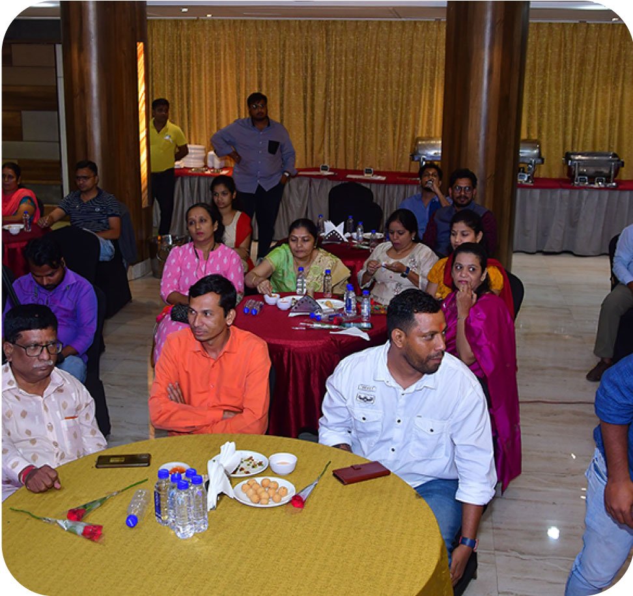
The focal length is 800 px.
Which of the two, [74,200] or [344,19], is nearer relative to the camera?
[74,200]

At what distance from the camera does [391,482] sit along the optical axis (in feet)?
7.67

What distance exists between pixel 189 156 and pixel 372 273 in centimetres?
731

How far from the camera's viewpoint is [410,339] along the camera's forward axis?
2.65m

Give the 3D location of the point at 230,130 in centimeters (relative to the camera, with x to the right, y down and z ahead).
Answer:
(-87, -169, 814)

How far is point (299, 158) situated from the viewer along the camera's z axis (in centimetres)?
1268

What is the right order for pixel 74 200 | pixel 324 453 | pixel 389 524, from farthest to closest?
pixel 74 200 → pixel 324 453 → pixel 389 524

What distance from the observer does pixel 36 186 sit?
12.0 meters

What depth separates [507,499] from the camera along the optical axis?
382 centimetres

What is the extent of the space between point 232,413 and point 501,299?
1.37 metres

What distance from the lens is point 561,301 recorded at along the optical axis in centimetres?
763

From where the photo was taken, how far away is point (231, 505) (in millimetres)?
2191

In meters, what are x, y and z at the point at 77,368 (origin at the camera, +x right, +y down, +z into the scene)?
(-1.16, 0.34, 3.91)

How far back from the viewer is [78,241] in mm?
5250

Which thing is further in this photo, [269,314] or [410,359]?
[269,314]

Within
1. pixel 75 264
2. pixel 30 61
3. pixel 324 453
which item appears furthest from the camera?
pixel 30 61

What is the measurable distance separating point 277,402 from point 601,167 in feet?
23.7

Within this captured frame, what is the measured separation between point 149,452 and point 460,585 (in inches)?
46.9

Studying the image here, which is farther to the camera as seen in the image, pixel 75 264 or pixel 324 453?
pixel 75 264

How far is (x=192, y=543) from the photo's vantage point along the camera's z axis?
1999 millimetres

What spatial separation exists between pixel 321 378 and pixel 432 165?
3540 millimetres

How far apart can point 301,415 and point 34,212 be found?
3718 mm

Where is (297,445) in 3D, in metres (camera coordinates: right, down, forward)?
(-0.06, 0.47, 2.57)
